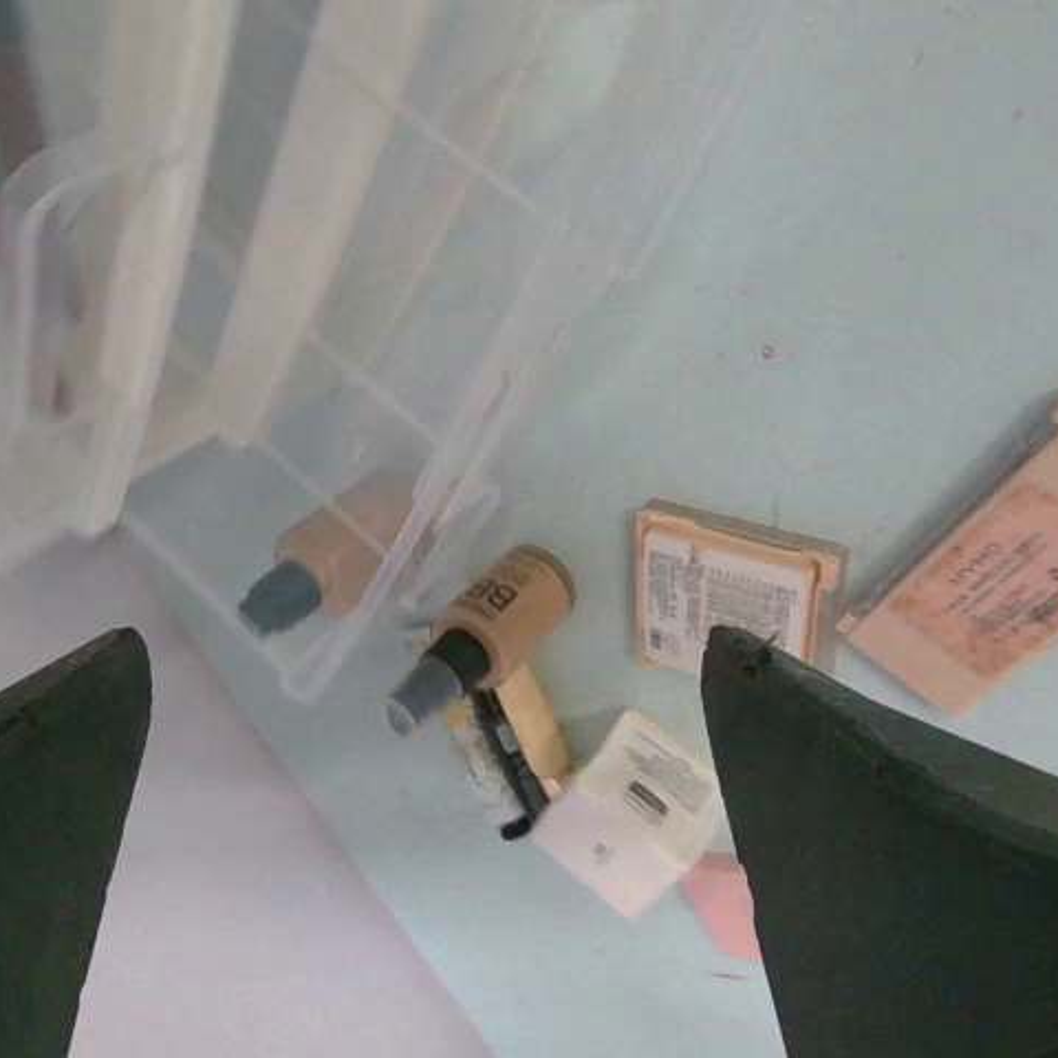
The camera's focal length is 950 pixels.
Query: Is the beige bottle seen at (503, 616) less than 7 centimeters wide from edge to edge?
Result: Yes
Query: To get to the beige bottle, must the black cap seen at (283, 596) move right or left in the picture?
Result: Right
